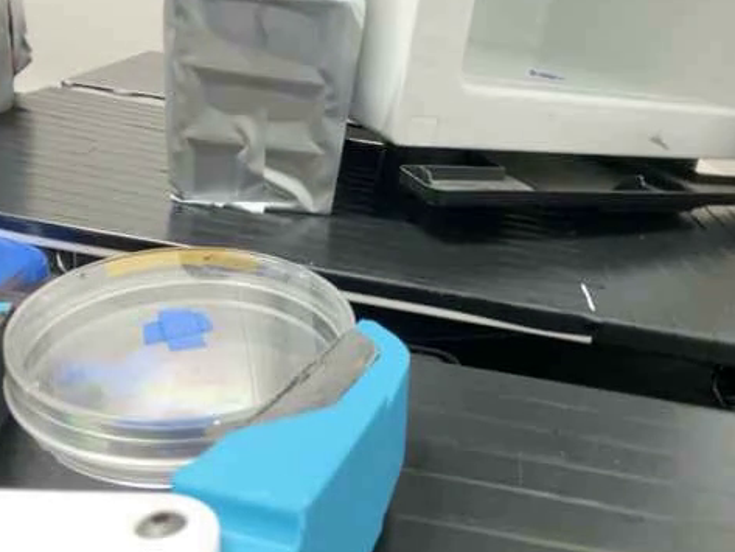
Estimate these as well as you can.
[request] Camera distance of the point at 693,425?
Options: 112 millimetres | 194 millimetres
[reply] 194 millimetres
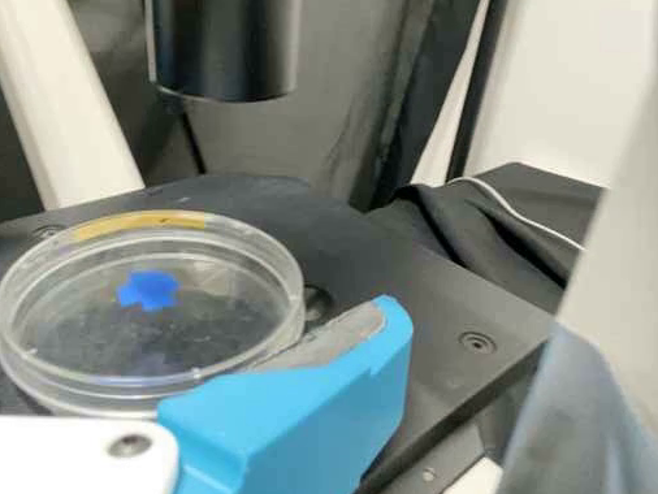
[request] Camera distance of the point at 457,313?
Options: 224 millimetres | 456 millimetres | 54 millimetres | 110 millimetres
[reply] 224 millimetres
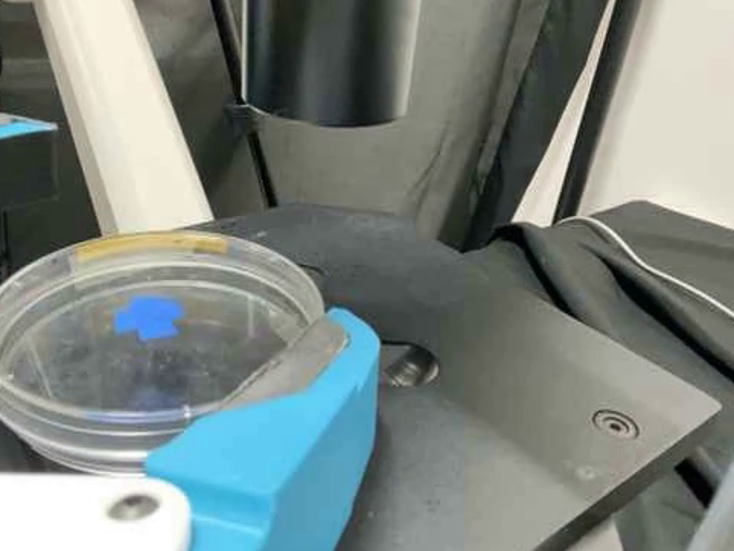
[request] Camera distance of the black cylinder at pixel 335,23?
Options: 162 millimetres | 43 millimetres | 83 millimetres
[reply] 162 millimetres
